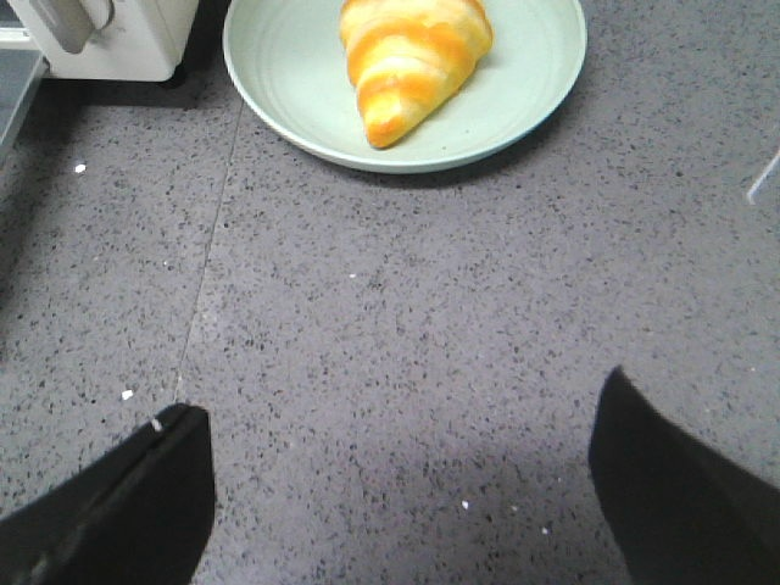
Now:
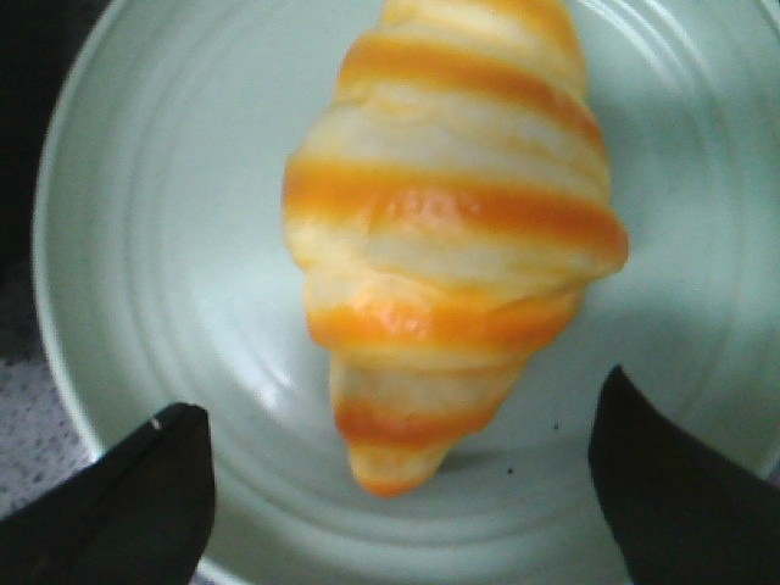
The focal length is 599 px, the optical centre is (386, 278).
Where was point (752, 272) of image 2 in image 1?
[558, 59]
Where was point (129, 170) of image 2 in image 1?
[262, 24]
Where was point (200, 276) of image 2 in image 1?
[290, 72]
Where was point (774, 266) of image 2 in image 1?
[566, 53]
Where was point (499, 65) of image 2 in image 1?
out of view
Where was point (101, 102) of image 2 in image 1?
out of view
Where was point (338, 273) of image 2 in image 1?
[365, 22]
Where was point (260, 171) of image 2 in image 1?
[324, 34]
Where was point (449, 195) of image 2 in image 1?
out of view
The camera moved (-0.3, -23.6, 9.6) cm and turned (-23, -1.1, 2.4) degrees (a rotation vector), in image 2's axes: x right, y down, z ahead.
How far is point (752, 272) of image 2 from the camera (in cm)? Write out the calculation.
Same point in image 1: (558, 59)
Lens distortion: small
Without the rotation = (558, 59) rotated by (23, 1.1, -2.4) degrees = (605, -296)
Disparity in y = -296 − 272 = -568 px
Pixels from centre = -296 − 278 = -574 px
Depth = (focal length × move down − pixels from centre × move ahead) / disparity = (599 × (-23.6) − (-574) × 9.6) / (-568) = (-14136.4 − (-5510.4)) / (-568) = -8626 / (-568) = 15.2 cm
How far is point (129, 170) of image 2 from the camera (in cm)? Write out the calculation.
Same point in image 1: (262, 24)
Lens distortion: small
Without the rotation = (262, 24) rotated by (23, 1.1, -2.4) degrees = (216, -331)
Disparity in y = -331 − 170 = -501 px
Pixels from centre = -331 − 278 = -609 px
Depth = (focal length × move down − pixels from centre × move ahead) / disparity = (599 × (-23.6) − (-609) × 9.6) / (-501) = (-14136.4 − (-5846.4)) / (-501) = -8290 / (-501) = 16.5 cm
